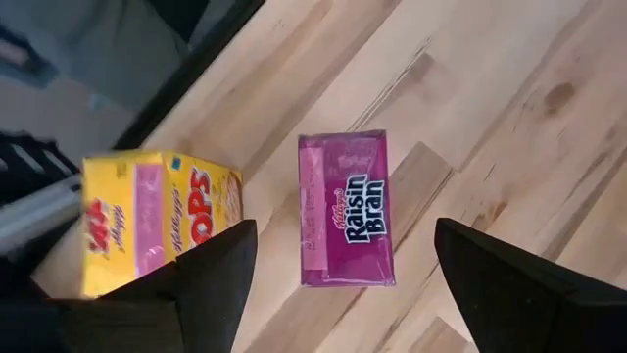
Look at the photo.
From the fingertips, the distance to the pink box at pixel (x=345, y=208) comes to 3.3 centimetres.
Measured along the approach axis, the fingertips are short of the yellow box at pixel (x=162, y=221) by 4.0 centimetres.
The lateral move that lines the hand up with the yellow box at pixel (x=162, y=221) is 8.7 centimetres to the left.
